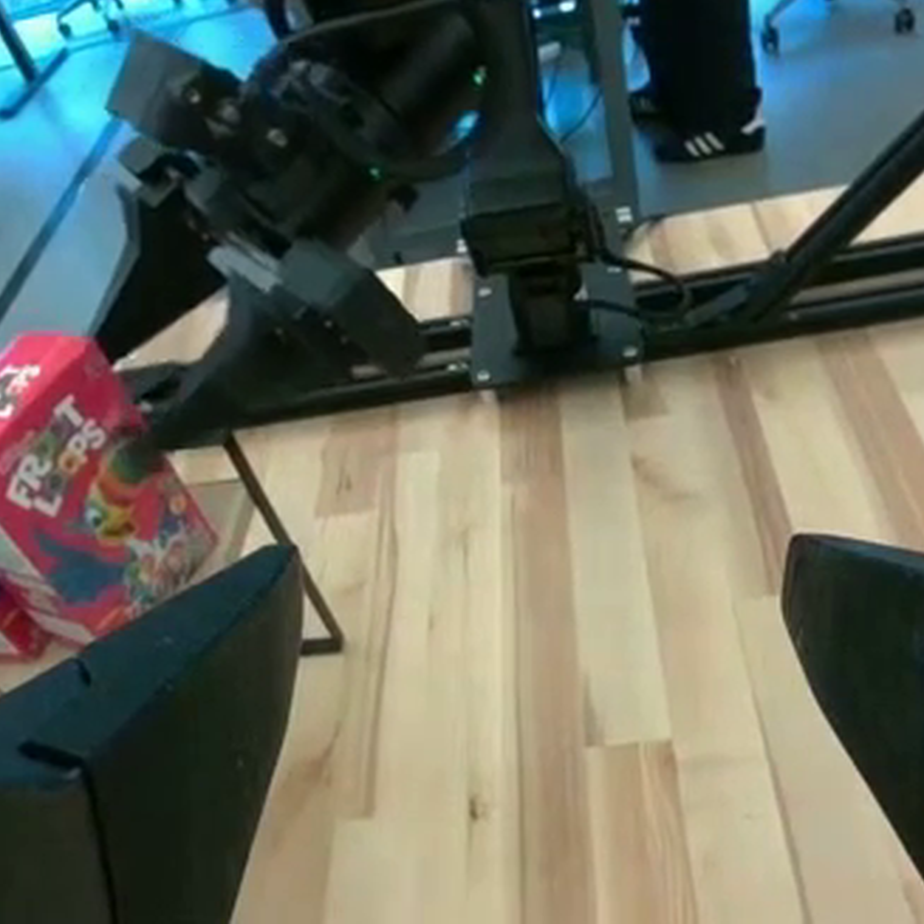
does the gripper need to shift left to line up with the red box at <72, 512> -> Yes
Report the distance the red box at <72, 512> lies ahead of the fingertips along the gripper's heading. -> 223mm
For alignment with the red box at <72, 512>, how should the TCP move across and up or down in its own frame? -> Left: 159mm, down: 97mm
